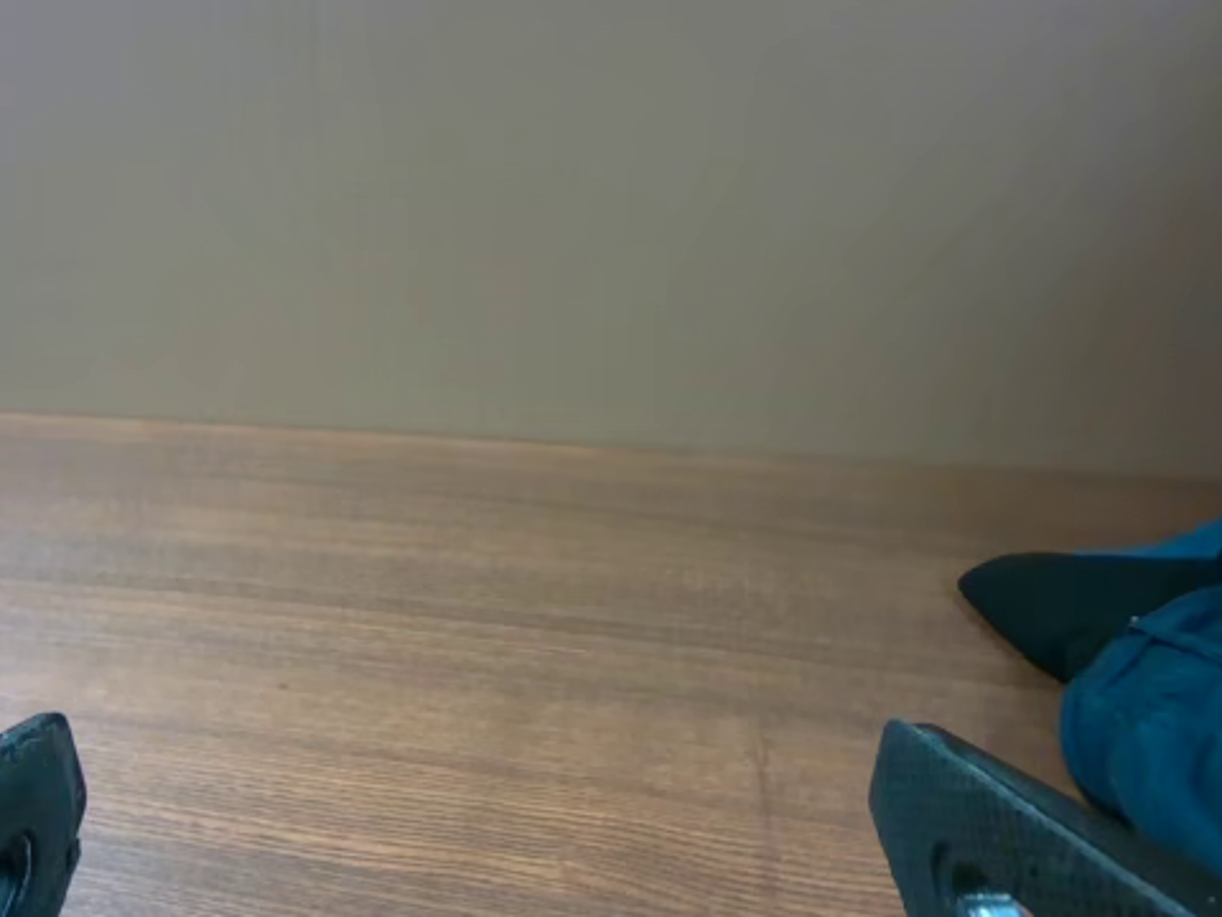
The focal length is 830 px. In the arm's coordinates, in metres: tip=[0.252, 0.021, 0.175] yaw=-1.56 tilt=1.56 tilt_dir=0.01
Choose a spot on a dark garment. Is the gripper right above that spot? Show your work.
Dark garment: pixel (1192, 704)
Spot straight below the gripper: below the image
Gap right in the image ~ 0.252 m
Gap up in the image ~ 0.159 m
Image right, in the arm's axes = (cos(yaw), sin(yaw)) = (cos(-1.56), sin(-1.56)) = (0.011, -1.000)
Image up, in the arm's axes = (-sin(yaw), cos(yaw)) = (1.000, 0.011)
Move = gap right * image right + gap up * image up = 0.252 * (0.011, -1.000) + 0.159 * (1.000, 0.011) = (0.162, -0.250) m
Target = tip + move = (0.252, 0.021) + (0.162, -0.250) = (0.414, -0.229) m
Length of the move = sqrt(0.162**2 + (-0.250)**2) = 0.298 m
Lined up (within 0.02 m)? 0.298 >= 0.02, so no
